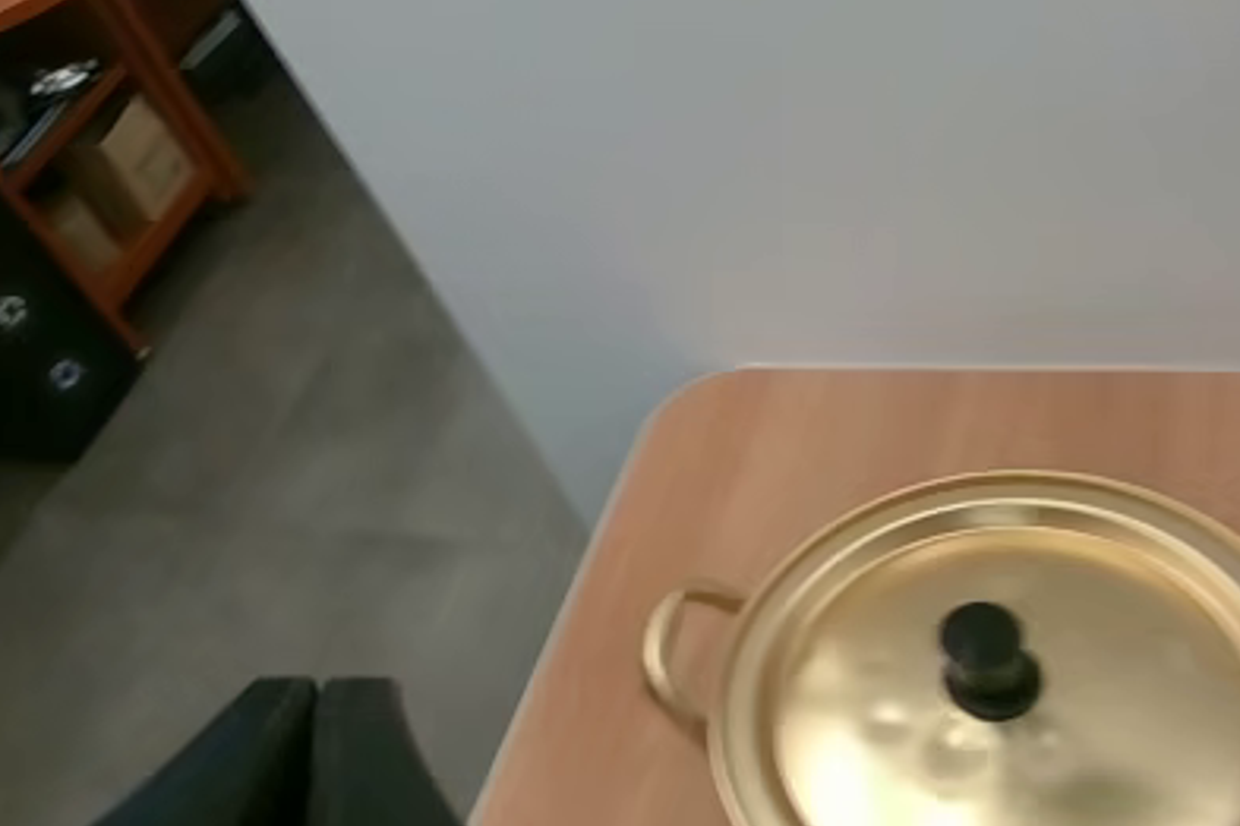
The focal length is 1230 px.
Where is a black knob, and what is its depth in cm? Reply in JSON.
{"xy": [989, 666], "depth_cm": 34.0}
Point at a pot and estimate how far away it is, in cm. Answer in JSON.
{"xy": [1023, 723], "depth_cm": 34.6}
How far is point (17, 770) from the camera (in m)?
1.726
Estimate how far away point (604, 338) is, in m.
0.630
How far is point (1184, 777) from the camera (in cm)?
32.0
